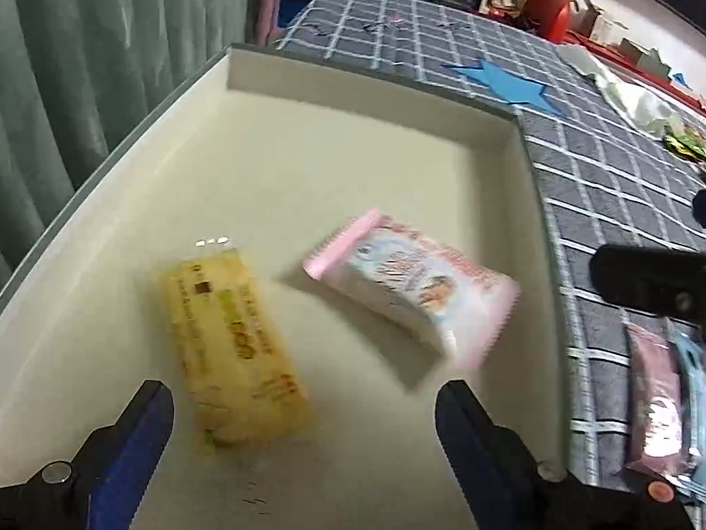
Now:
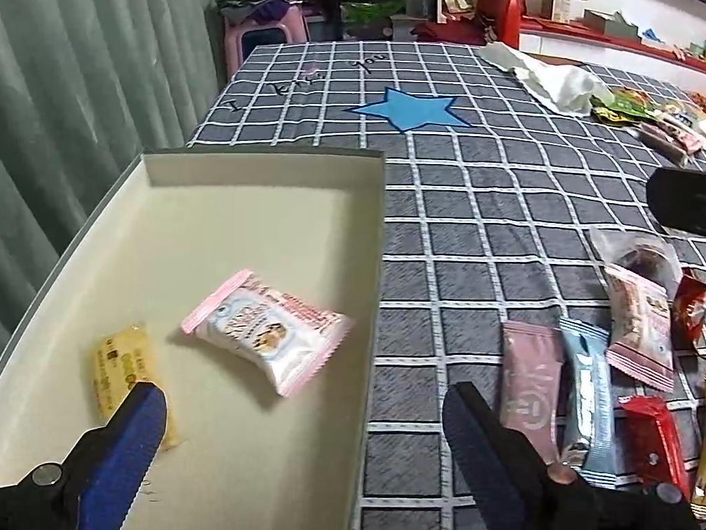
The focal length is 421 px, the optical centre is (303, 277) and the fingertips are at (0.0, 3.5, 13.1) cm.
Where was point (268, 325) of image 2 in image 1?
[433, 276]
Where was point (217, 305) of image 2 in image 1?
[354, 244]
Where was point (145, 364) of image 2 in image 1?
[257, 308]
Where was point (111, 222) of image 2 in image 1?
[177, 123]
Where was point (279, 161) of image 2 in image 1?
[397, 94]
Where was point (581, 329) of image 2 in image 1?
[687, 344]
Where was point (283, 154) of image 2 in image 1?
[403, 86]
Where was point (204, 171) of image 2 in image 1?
[301, 84]
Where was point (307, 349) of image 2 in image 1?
[479, 314]
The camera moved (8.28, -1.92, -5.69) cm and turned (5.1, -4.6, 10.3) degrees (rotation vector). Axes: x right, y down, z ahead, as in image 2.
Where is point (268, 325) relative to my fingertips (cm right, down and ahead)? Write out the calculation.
In image 1: (433, 276)
Lens distortion: small
Without the rotation = (433, 276) rotated by (-5.1, 4.6, -10.3) degrees = (472, 287)
Shift in x = 472 - 268 = 204 px
Pixels from centre = 472 - 303 = 169 px
Depth = (focal length * move right - pixels from centre * move ahead) / shift = (421 * 8.28 - 169 * (-5.69)) / 204 = (3485.88 - (-961.61)) / 204 = 4447.49 / 204 = 21.8 cm
Right of the camera = (x - centre x) * depth / focal length = (268 - 303) * 21.8 / 421 = -1.8 cm
Down from the camera = (y - centre y) * depth / focal length = (325 - 277) * 21.8 / 421 = 2.5 cm
From the fingertips = (right, down, depth) - fingertips = (-1.8, 2.5, 21.8) - (0.0, 3.5, 13.1) = (-1.8, -1.0, 8.7) cm
Between the fingers? no
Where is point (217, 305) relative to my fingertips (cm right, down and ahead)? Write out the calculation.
In image 1: (354, 244)
Lens distortion: small
Without the rotation = (354, 244) rotated by (-5.1, 4.6, -10.3) degrees = (385, 269)
Shift in x = 385 - 217 = 168 px
Pixels from centre = 385 - 303 = 82 px
Depth = (focal length * move right - pixels from centre * move ahead) / shift = (421 * 8.28 - 82 * (-5.69)) / 168 = (3485.88 - (-466.58)) / 168 = 3952.46 / 168 = 23.5 cm
Right of the camera = (x - centre x) * depth / focal length = (217 - 303) * 23.5 / 421 = -4.8 cm
Down from the camera = (y - centre y) * depth / focal length = (305 - 277) * 23.5 / 421 = 1.6 cm
From the fingertips = (right, down, depth) - fingertips = (-4.8, 1.6, 23.5) - (0.0, 3.5, 13.1) = (-4.8, -1.9, 10.4) cm
Between the fingers? no
